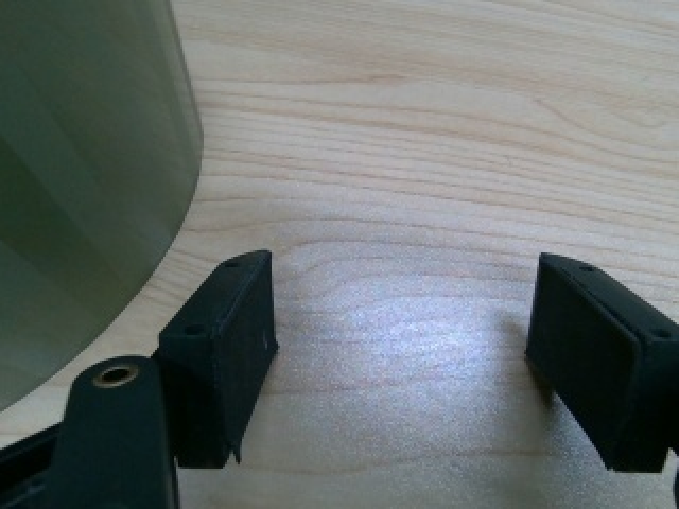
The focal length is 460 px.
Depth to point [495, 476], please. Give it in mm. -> 96 millimeters
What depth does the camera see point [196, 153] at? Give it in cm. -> 13.3 centimeters
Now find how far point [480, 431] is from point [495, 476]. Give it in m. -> 0.009 meters
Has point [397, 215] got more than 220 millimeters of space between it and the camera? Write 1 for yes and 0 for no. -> 0
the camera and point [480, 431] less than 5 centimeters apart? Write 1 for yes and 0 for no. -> 0
